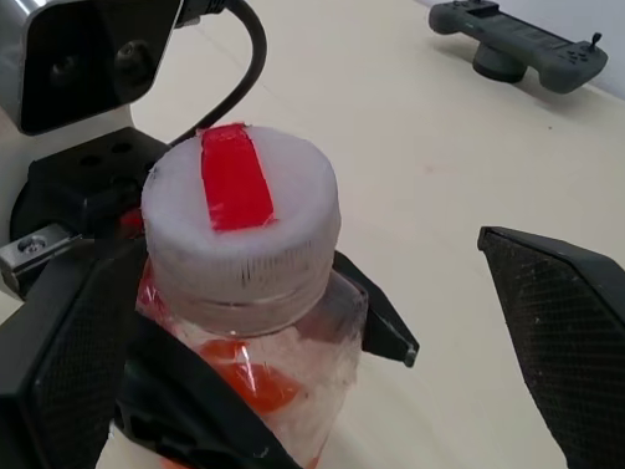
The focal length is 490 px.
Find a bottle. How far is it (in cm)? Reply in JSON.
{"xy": [247, 324], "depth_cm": 9.7}
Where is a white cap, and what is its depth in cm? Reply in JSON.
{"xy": [240, 223], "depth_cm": 8.9}
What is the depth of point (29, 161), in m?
0.142
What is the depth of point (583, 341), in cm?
7.0
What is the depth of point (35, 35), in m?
0.102
